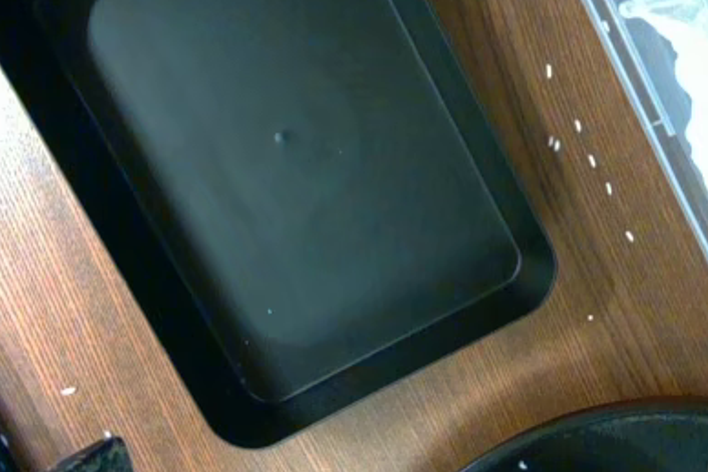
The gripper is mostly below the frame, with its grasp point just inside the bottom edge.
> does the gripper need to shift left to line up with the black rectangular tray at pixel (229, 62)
Yes.
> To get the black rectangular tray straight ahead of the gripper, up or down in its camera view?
Camera frame says up.
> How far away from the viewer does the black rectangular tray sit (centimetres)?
That's 30.8 centimetres.
